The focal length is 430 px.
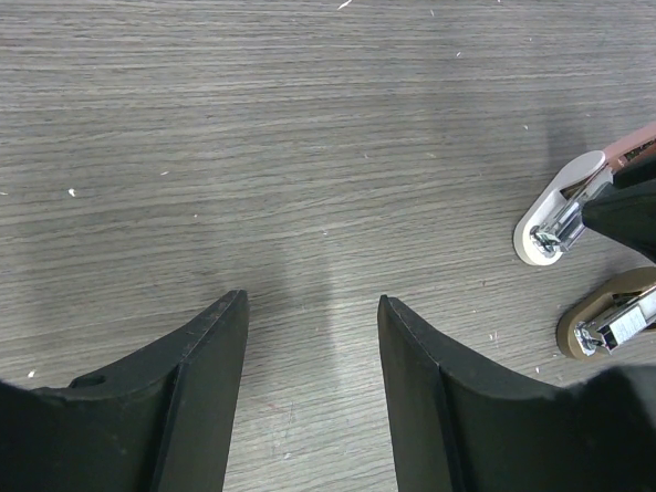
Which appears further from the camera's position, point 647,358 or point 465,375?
point 647,358

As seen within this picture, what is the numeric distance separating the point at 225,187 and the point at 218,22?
7.4cm

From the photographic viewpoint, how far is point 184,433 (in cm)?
7.6

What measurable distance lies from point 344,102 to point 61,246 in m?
0.139

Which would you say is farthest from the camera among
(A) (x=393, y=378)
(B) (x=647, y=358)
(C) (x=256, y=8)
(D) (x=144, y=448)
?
(B) (x=647, y=358)

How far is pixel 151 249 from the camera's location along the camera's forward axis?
17.9 cm

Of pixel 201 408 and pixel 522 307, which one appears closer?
pixel 201 408

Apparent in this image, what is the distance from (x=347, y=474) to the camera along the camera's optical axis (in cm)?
19.9

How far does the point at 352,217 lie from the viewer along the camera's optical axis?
206 mm

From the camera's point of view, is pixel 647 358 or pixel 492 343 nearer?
pixel 492 343

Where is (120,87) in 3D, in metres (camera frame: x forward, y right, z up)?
(0.179, -0.087, 0.066)

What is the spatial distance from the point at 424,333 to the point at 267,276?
101 mm

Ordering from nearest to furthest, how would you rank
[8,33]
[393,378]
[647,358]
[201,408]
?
[201,408] < [393,378] < [8,33] < [647,358]

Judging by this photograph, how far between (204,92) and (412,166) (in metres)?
0.104

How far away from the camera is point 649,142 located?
0.699ft

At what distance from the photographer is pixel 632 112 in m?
0.261

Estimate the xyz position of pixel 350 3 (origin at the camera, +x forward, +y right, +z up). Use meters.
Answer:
(0.211, 0.011, 0.118)

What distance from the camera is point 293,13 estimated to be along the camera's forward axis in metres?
0.203

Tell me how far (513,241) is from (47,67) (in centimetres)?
23.1

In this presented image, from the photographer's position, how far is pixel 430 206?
0.219 m

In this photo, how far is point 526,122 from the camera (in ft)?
0.782

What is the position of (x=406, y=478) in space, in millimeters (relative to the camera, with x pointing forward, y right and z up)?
(100, 18, -54)

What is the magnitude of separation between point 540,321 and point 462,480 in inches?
7.56
